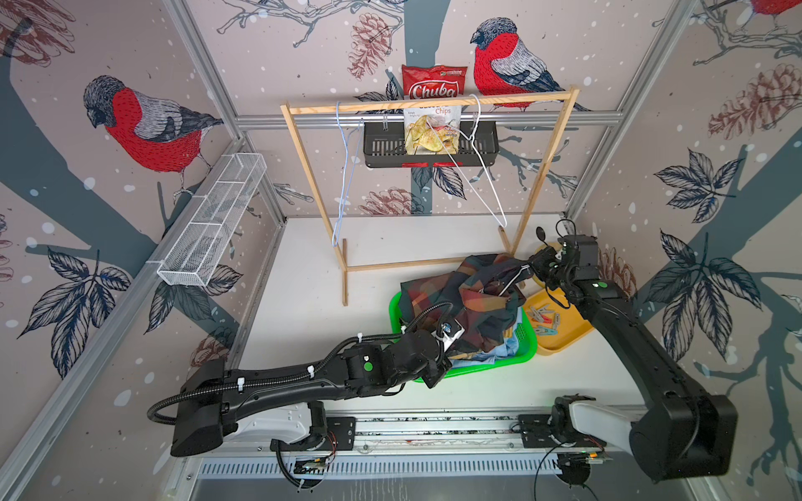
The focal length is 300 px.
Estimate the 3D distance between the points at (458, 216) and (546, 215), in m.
0.356
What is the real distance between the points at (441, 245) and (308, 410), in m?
0.696
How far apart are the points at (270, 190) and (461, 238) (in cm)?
75.8
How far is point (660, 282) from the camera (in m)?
0.842
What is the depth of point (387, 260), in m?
1.086
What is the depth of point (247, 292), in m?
1.062
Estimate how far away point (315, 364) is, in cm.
49.6
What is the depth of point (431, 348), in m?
0.539
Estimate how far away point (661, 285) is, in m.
0.840
